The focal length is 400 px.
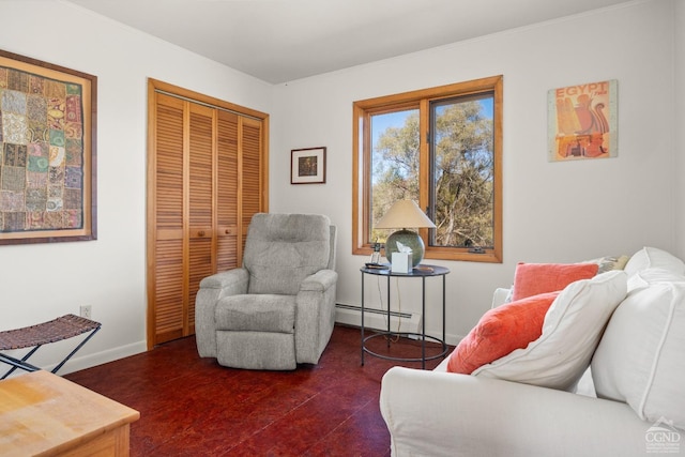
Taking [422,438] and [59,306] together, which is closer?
[422,438]

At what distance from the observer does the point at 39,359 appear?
2475 millimetres

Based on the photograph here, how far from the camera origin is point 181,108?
3336 millimetres

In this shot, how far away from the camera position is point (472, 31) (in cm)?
299

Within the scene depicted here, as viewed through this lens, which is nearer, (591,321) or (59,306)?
(591,321)

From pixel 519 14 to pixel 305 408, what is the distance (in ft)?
9.35

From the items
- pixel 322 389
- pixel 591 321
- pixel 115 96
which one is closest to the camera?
pixel 591 321

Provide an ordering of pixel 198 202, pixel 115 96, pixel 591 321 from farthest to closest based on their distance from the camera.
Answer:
1. pixel 198 202
2. pixel 115 96
3. pixel 591 321

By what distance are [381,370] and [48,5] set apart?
3.13 m

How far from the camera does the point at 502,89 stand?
3.01 metres

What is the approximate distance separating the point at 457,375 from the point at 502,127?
240 centimetres

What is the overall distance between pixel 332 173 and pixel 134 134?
169 centimetres

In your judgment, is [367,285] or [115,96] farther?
[367,285]

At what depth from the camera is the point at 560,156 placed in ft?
9.15

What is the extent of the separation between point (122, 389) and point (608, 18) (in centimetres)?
384

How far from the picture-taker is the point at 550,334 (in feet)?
3.30

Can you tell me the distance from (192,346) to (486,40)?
3.29 m

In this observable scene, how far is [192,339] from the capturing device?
11.0 ft

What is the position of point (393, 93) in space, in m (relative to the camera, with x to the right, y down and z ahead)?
(0.44, -1.18, 3.50)

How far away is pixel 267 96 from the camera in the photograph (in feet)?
13.6

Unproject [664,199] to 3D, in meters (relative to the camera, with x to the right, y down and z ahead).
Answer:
(1.99, -0.18, 2.49)

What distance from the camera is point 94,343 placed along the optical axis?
9.05ft

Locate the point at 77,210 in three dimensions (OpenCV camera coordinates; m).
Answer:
(-1.75, -0.12, 2.65)
